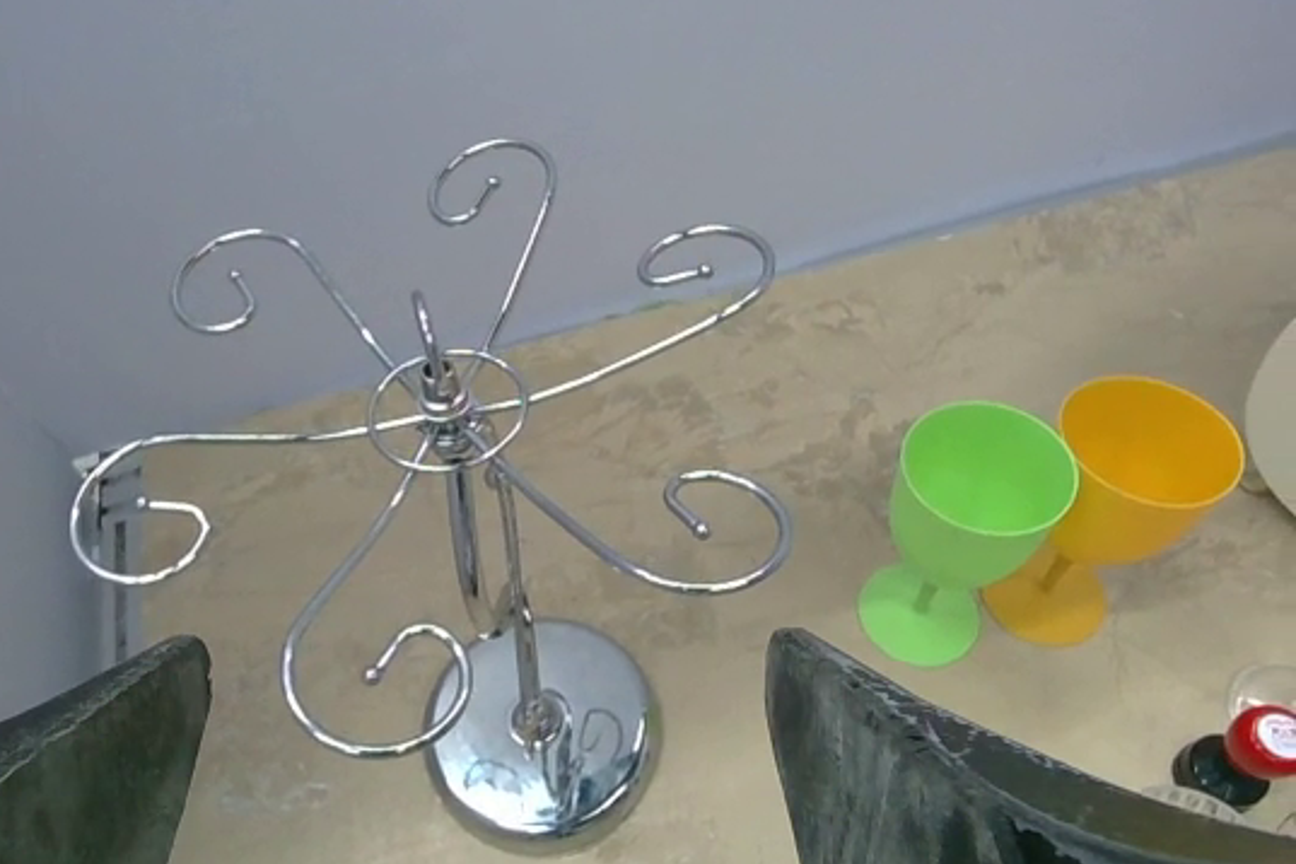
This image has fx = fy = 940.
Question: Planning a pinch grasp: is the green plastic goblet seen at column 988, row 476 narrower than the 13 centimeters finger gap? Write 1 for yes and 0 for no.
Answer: 1

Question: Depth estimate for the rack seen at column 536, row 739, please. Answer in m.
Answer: 0.570 meters

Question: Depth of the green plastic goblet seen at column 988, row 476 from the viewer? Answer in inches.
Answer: 20.4 inches

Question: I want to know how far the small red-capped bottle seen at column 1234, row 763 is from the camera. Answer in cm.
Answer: 49.5 centimeters

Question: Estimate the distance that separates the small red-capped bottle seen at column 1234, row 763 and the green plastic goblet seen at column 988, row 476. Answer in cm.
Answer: 19.7 centimeters

